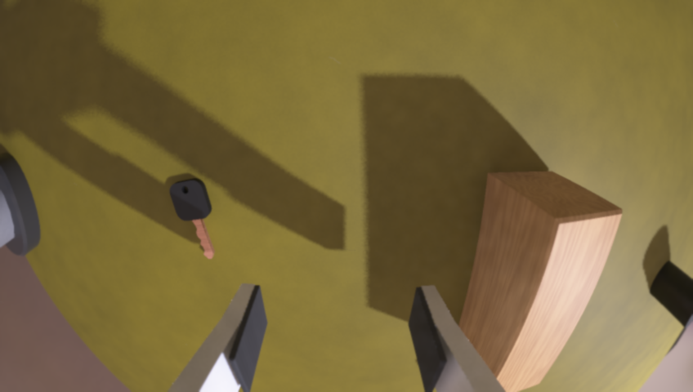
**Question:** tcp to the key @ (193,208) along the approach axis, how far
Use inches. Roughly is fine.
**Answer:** 1 in

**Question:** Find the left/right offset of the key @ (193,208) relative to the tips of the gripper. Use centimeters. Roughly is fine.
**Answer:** Left: 7 cm

